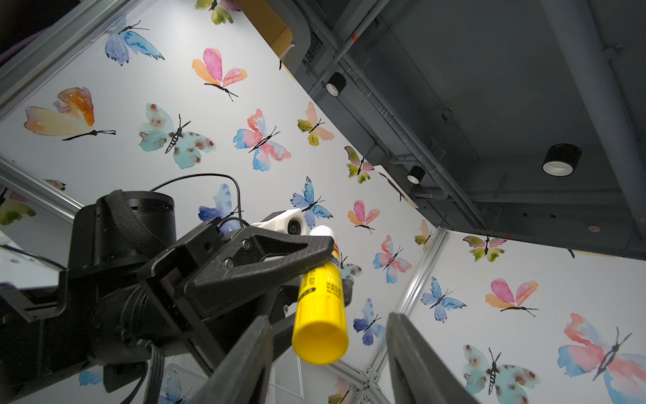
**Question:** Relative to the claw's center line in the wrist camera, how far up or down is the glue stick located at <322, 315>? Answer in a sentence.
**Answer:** In the wrist view, the vertical jog that puts the tool tip in line with the glue stick located at <322, 315> is 8 mm up.

